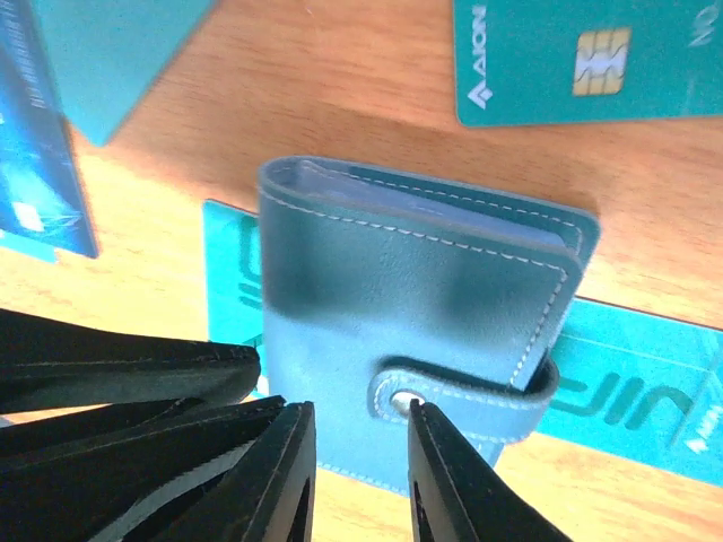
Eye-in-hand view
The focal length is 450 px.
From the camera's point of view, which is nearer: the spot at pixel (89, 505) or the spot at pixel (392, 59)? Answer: the spot at pixel (89, 505)
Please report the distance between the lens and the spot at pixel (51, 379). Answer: around 7.1 centimeters
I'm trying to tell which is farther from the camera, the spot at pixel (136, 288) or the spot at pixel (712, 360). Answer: the spot at pixel (136, 288)
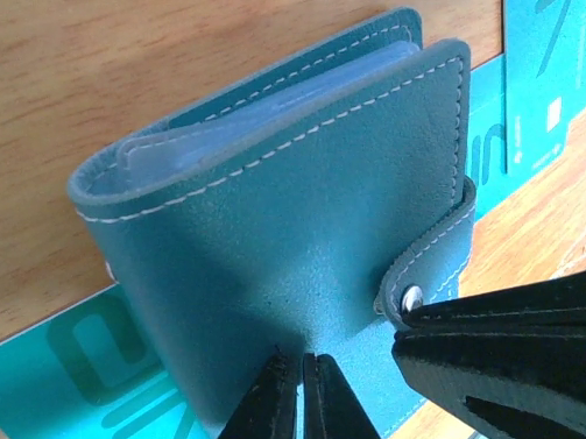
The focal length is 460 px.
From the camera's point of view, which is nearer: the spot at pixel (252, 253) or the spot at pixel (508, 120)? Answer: the spot at pixel (252, 253)
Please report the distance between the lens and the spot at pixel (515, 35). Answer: around 12.5 centimeters
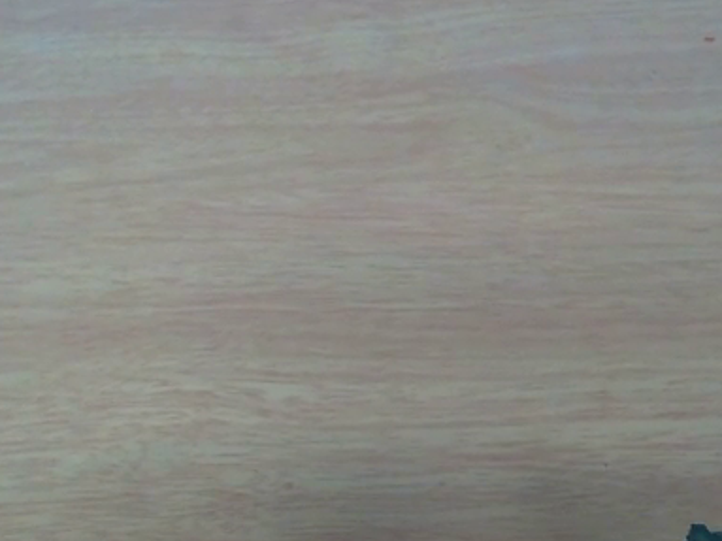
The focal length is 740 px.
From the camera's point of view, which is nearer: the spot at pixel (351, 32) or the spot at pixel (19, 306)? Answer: the spot at pixel (19, 306)
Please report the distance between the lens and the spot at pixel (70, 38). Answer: around 33.0 centimeters
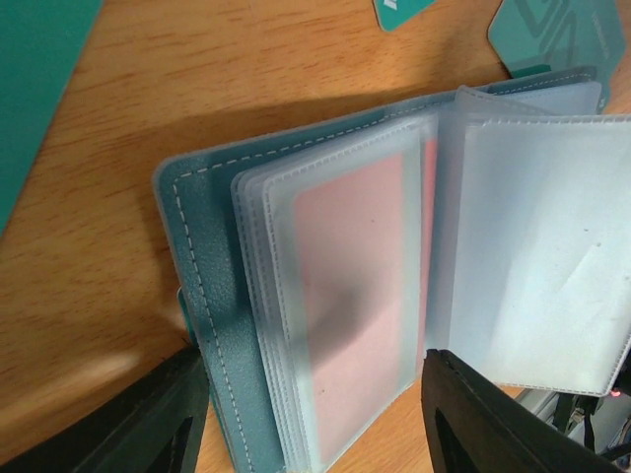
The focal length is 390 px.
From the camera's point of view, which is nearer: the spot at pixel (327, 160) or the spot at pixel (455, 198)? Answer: the spot at pixel (327, 160)
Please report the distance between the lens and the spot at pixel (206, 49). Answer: around 7.2 centimeters
